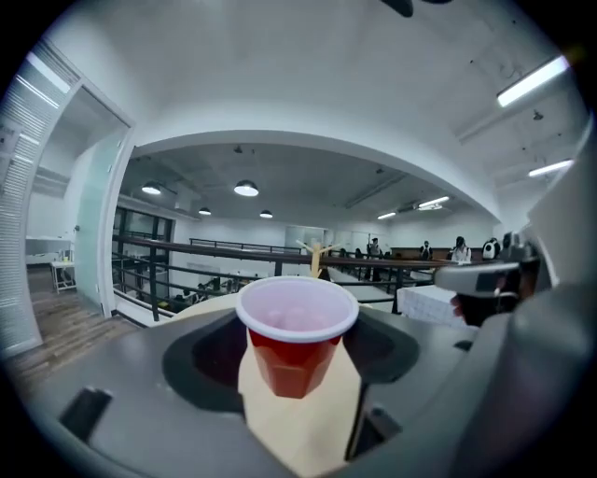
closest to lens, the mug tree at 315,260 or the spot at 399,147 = The mug tree at 315,260
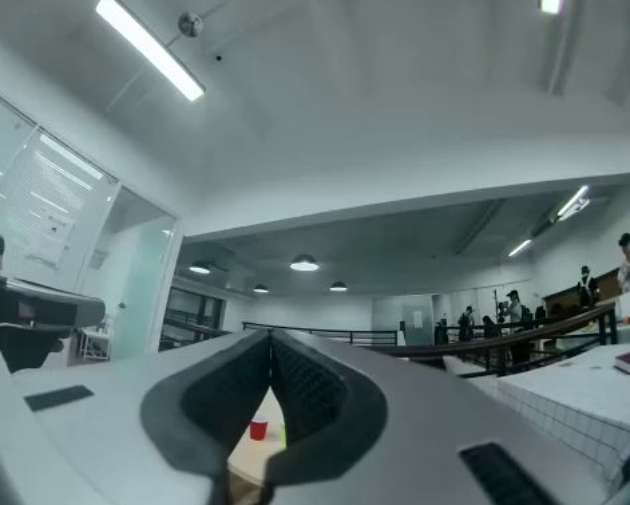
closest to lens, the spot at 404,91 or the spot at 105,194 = The spot at 105,194
